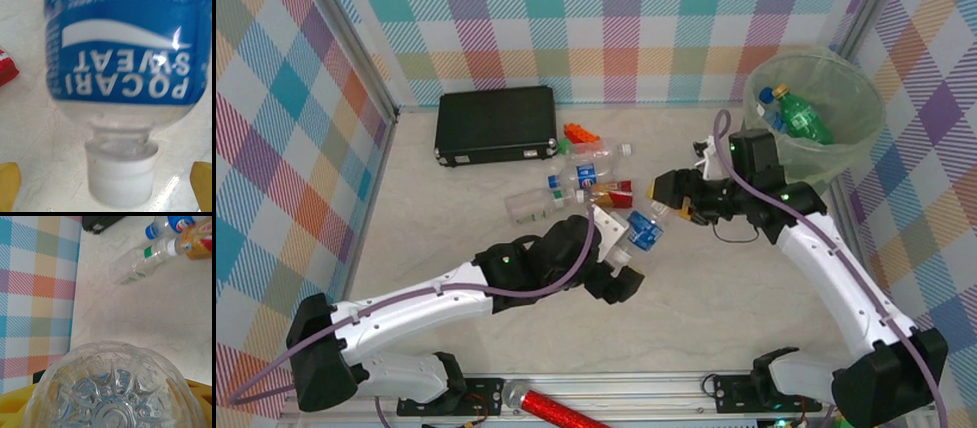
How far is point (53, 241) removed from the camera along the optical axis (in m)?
0.73

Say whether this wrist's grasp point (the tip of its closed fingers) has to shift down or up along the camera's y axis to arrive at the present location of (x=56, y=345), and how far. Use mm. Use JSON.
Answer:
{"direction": "down", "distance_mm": 74}

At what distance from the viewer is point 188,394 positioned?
0.07 meters

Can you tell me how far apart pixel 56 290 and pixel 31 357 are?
0.31 metres

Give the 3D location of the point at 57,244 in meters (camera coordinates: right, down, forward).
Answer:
(-0.205, -0.329, 0.738)

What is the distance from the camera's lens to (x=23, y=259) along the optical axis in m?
0.68

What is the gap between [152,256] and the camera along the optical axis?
0.35 meters

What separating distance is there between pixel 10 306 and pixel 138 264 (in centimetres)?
54.1

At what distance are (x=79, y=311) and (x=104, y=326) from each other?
0.646ft

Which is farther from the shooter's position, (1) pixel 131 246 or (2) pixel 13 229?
(2) pixel 13 229

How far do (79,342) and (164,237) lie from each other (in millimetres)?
496

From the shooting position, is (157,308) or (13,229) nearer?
(157,308)

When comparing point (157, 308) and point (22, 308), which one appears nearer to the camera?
point (157, 308)

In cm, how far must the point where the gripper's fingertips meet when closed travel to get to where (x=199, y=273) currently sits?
30.0

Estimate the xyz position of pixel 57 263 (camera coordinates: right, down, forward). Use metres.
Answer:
(-0.206, -0.251, 0.752)

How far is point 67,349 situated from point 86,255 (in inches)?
17.33

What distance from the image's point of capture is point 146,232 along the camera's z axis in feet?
1.21

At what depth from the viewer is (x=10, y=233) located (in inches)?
25.20

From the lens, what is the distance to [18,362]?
731 millimetres

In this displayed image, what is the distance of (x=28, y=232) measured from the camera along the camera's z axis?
2.200 feet

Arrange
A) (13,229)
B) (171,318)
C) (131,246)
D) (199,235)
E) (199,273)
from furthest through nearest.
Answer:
(13,229) → (131,246) → (171,318) → (199,273) → (199,235)

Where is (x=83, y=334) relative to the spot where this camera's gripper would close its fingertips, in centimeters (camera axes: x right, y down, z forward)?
(-9.0, 1.4, 58.5)

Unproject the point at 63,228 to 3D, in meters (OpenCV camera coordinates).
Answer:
(-0.182, -0.397, 0.741)

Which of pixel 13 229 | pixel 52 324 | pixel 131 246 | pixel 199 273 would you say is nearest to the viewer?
pixel 199 273

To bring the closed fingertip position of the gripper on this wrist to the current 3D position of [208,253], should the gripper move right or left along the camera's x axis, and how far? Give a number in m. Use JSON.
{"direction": "right", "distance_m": 0.153}

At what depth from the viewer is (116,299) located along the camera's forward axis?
20.18 inches

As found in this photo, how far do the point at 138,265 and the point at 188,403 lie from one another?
34.2cm
